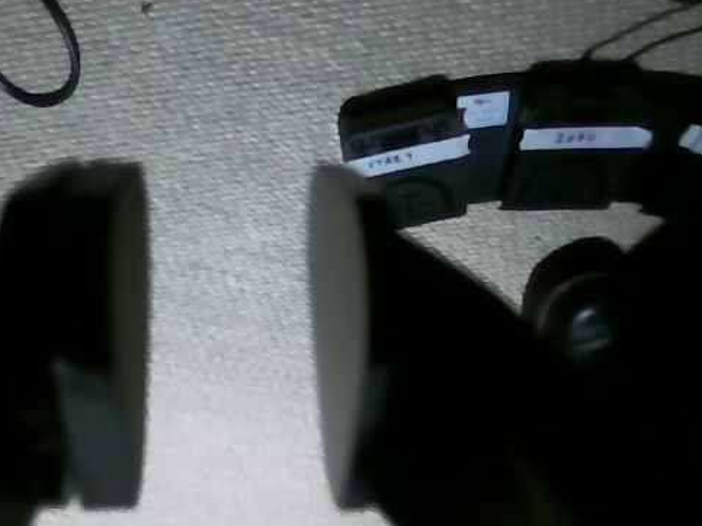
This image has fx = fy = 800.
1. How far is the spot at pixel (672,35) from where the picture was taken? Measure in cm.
Approximately 69.1 cm
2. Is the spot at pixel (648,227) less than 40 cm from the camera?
No
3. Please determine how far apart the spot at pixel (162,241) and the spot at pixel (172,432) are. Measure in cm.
Approximately 28.1 cm
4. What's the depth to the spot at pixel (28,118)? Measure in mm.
Approximately 651 mm
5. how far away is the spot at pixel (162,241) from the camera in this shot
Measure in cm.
Approximately 74.8 cm
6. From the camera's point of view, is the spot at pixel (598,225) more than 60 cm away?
Yes
